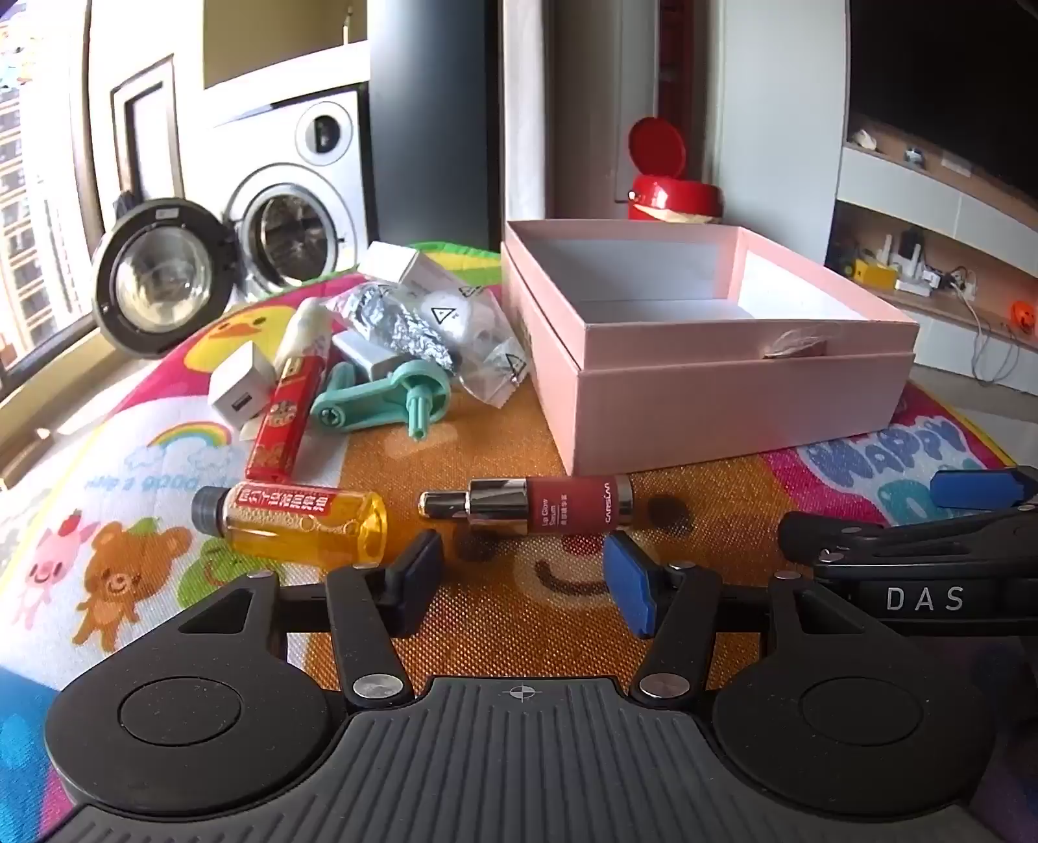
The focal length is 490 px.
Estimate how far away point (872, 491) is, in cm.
19.0
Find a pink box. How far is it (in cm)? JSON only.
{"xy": [647, 329], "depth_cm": 17.2}
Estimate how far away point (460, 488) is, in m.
0.200
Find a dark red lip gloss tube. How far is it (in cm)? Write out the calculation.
Pixel: (506, 504)
Edge pixels: (419, 509), (633, 503)
Size in pixels = sqrt((633 - 419)^2 + (509 - 503)^2) = 214 px
Physical size: about 7.6 cm
Depth = focal length * physical size / size in pixels = 490 * 7.6 / 214 = 17.4 cm
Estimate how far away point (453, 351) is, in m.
0.247
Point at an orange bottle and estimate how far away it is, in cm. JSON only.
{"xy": [308, 525], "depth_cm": 15.1}
